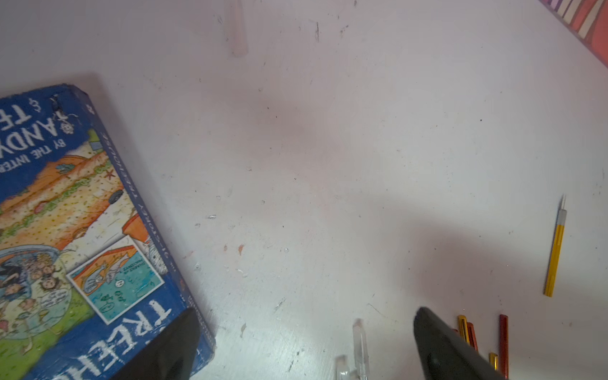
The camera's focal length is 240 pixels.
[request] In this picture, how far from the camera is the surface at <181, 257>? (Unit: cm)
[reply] 18.8 centimetres or so.
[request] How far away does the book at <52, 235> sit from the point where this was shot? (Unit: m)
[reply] Depth: 0.142 metres.
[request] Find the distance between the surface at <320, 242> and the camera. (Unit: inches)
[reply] The surface at <320, 242> sits about 8.9 inches away.
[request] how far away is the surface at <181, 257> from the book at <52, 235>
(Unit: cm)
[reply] I get 7.4 centimetres.
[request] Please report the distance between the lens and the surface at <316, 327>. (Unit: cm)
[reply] Around 22.5 centimetres.
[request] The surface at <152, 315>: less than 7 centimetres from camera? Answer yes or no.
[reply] No.
